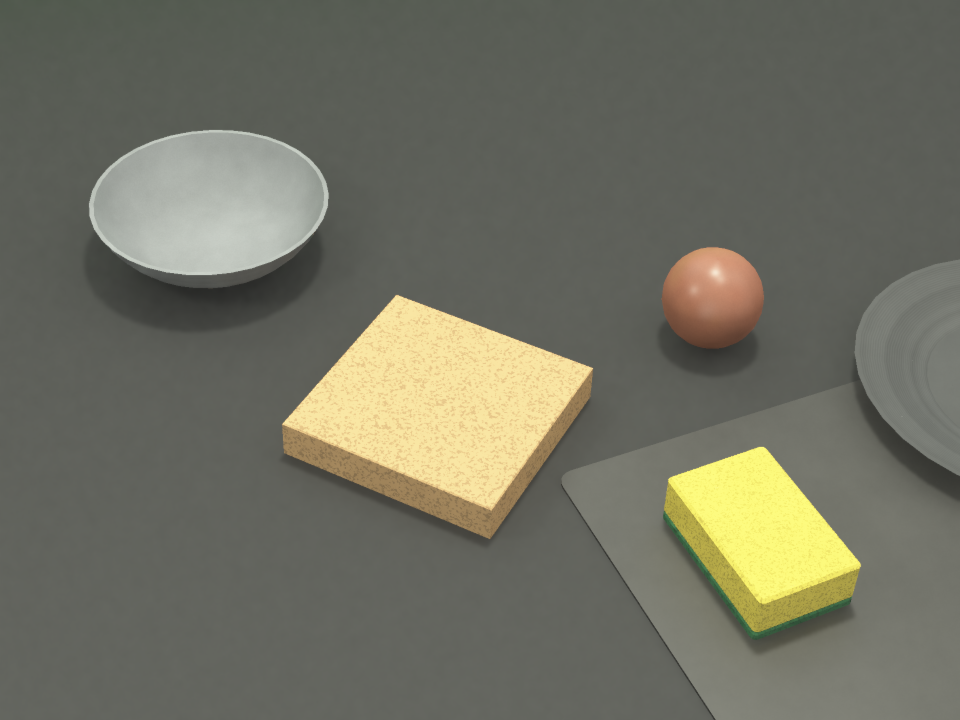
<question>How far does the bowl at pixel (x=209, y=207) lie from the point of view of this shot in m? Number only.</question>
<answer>1.239</answer>
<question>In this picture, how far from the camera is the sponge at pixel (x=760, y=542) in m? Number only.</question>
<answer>0.977</answer>
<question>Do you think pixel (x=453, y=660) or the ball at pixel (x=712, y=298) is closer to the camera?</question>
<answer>pixel (x=453, y=660)</answer>
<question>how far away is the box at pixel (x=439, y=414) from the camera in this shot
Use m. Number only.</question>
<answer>1.059</answer>
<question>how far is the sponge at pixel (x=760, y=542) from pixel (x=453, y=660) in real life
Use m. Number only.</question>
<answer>0.186</answer>
